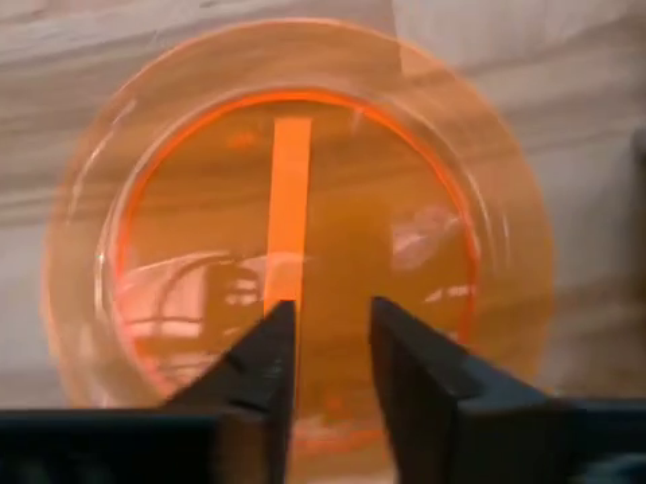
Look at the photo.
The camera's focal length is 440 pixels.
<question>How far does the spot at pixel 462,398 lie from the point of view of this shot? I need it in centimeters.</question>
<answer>About 6.2 cm</answer>
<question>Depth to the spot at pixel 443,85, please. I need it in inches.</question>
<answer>About 5.7 in</answer>
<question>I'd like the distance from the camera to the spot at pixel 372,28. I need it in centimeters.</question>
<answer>About 14.6 cm</answer>
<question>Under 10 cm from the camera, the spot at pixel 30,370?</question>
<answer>No</answer>
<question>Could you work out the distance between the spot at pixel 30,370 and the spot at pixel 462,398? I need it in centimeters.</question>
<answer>About 15.6 cm</answer>
